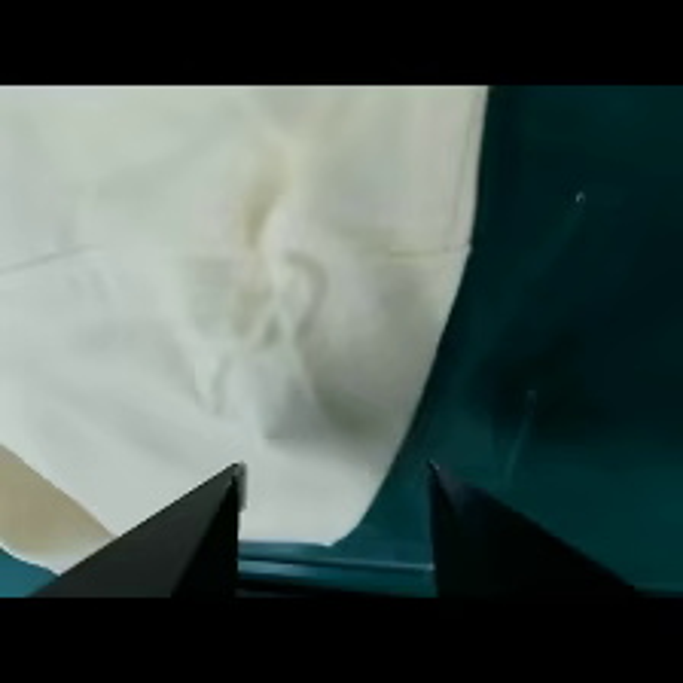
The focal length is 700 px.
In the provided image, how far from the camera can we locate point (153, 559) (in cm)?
11.5

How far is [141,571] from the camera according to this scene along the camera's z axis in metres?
0.111

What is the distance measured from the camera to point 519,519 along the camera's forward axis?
134mm

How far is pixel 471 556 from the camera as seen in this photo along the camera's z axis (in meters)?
0.135

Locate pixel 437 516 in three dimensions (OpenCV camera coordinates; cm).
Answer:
(3.3, 3.2, 16.2)

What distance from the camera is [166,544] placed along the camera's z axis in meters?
0.121

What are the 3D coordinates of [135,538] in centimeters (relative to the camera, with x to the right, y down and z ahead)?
(-2.8, 2.8, 12.3)

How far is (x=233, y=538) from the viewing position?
0.153 m

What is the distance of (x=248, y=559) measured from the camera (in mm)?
252

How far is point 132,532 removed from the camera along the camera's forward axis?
127 millimetres

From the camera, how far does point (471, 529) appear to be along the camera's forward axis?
0.441 ft
